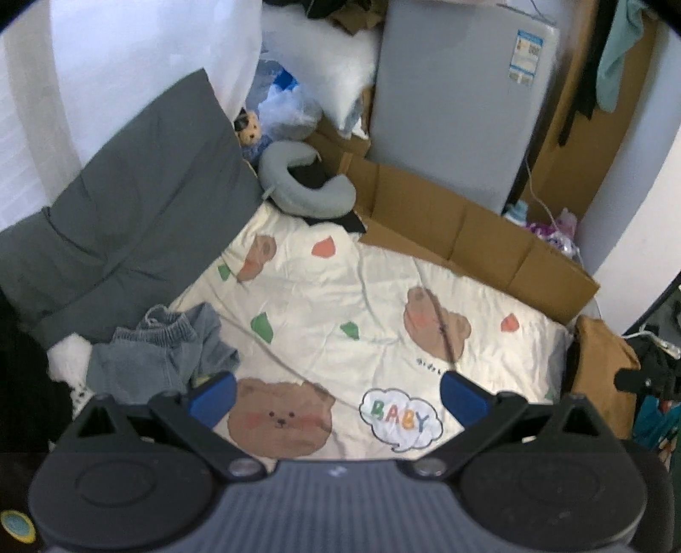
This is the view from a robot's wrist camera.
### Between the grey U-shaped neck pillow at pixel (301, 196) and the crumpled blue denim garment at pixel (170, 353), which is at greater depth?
The grey U-shaped neck pillow

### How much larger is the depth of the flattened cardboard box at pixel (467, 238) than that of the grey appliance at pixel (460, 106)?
7.8 in

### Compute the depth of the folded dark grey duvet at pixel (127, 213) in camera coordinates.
20.9 in

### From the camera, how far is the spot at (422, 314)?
30.8 in

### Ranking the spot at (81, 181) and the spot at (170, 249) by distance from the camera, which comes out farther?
The spot at (170, 249)

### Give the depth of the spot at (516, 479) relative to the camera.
1.9 in

